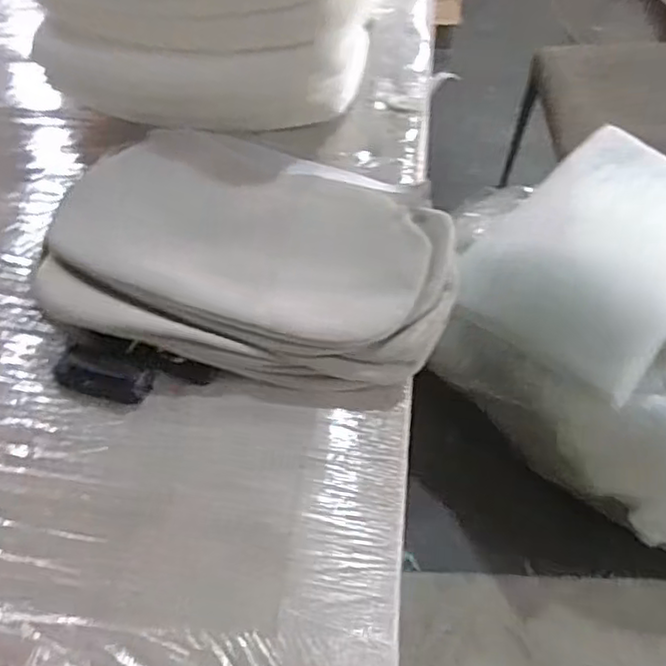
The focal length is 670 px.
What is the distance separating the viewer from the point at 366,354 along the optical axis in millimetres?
719

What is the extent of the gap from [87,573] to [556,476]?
0.969m

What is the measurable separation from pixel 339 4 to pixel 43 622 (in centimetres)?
75.7

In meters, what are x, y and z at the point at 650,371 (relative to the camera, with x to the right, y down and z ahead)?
(0.531, 0.064, 1.117)

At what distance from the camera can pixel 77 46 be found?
87.5 cm

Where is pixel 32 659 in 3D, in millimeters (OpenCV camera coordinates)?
(-260, 283, 578)

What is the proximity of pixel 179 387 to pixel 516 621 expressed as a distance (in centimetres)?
94.9

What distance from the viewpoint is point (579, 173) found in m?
1.320

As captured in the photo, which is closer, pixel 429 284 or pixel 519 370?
pixel 429 284

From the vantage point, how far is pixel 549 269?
124.5 centimetres

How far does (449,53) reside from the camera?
2.592 m

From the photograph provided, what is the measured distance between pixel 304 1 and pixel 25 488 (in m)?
0.646

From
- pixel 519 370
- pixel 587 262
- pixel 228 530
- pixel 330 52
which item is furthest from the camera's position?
pixel 519 370

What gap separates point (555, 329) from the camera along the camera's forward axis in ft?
4.080

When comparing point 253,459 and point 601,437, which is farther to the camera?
point 601,437

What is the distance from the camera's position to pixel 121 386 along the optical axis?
73.2 cm

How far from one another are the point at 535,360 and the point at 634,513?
335 millimetres

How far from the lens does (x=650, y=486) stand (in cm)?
120.5

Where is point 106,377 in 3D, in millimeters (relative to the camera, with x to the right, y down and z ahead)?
(-249, 49, 734)

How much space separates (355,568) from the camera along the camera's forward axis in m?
0.635

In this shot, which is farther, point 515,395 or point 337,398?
point 515,395

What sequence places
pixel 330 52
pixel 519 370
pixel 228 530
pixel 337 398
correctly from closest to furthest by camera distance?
pixel 228 530, pixel 337 398, pixel 330 52, pixel 519 370

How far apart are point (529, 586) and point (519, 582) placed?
0.020 m
